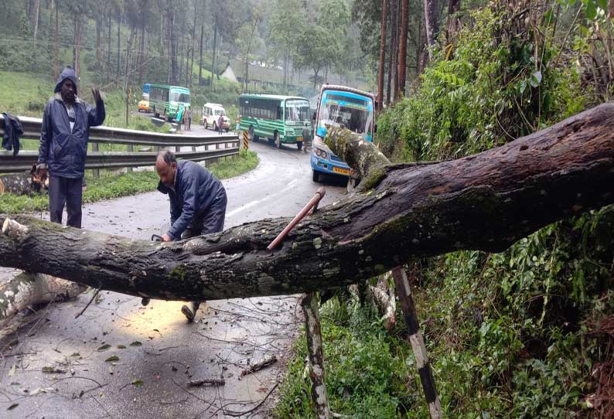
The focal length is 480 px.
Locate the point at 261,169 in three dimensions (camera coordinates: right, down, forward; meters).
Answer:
(-1.90, -1.67, 20.20)

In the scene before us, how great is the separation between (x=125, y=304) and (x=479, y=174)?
156 inches

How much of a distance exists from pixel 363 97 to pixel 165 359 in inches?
579

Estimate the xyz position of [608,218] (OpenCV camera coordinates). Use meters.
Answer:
(1.64, 0.05, 2.62)

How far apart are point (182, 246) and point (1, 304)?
1797 mm

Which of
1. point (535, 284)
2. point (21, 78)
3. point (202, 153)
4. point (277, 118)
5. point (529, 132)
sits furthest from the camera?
point (21, 78)

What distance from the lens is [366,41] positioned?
29250mm

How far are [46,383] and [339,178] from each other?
581 inches

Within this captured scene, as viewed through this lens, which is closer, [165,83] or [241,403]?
[241,403]

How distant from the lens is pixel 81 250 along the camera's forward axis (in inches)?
151

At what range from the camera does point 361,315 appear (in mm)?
4762

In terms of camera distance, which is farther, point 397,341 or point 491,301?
point 397,341

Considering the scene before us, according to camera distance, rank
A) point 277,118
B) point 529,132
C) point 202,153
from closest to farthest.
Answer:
point 529,132, point 202,153, point 277,118

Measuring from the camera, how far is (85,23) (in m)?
58.0

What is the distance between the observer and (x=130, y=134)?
438 inches

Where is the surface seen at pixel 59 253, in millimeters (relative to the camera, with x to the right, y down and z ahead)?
(-2003, 360, 3906)

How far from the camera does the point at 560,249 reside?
300cm

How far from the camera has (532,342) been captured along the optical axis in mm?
3107

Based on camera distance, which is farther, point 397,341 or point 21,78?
point 21,78

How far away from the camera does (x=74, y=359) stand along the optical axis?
3818mm

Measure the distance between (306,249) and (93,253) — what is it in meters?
2.02

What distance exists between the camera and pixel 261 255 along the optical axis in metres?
2.86

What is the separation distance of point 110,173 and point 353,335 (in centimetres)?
882
